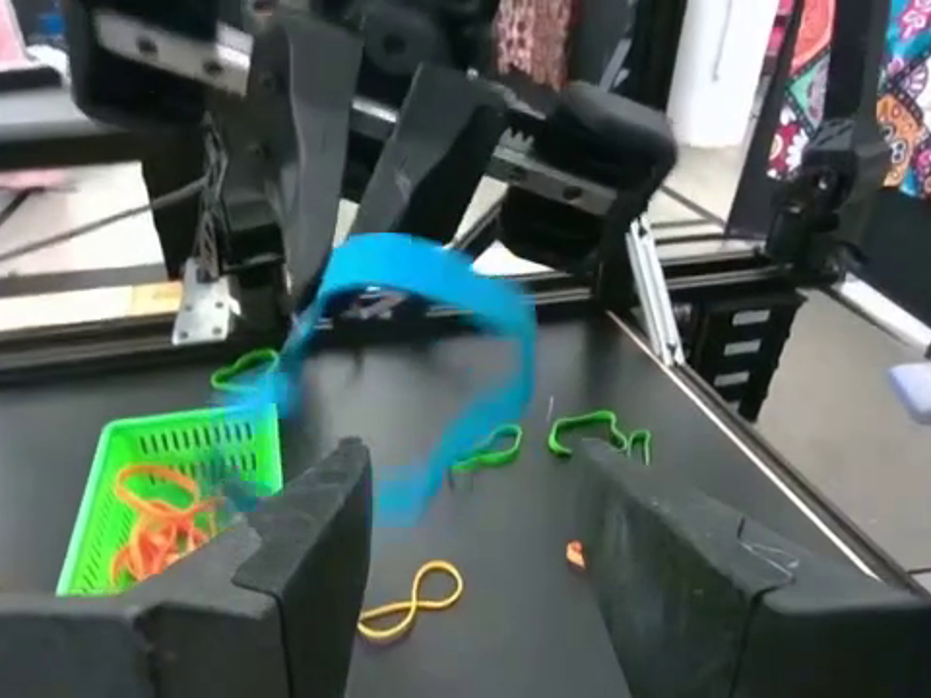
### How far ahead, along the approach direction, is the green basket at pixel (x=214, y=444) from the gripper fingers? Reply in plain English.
Ignoring sideways offset, the green basket at pixel (x=214, y=444) is ahead of the fingertips along the gripper's axis by 12 in.

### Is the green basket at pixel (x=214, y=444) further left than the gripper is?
Yes.

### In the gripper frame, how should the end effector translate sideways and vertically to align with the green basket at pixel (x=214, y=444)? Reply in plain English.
To line the gripper up with the green basket at pixel (x=214, y=444) in its own frame, it should move 6 in to the left and 6 in down.

